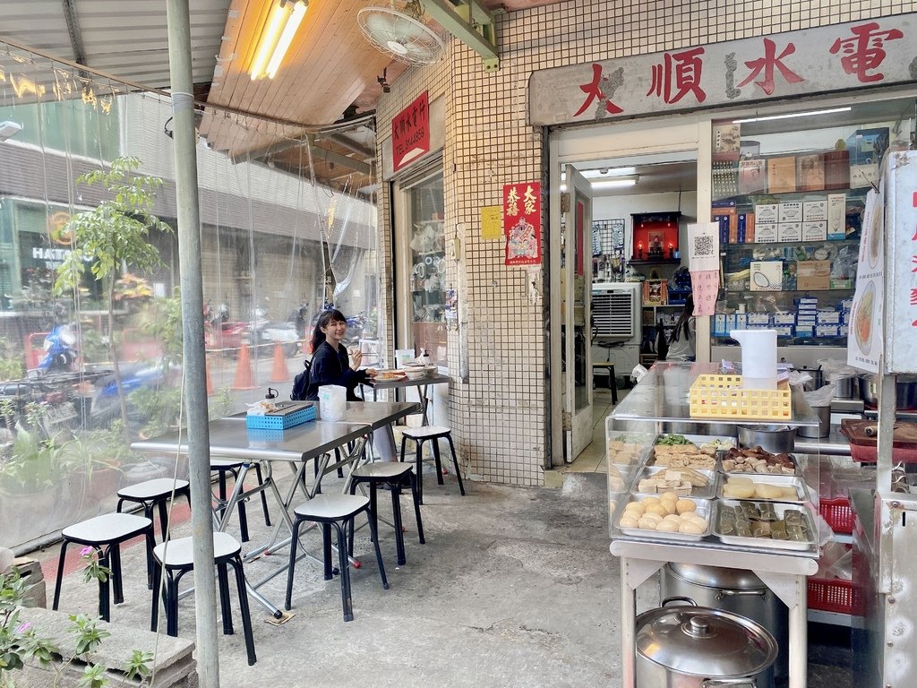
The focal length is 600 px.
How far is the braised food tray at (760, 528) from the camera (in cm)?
209.8
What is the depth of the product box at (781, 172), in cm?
465.2
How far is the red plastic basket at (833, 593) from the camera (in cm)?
266.6
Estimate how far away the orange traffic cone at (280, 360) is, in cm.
619.9
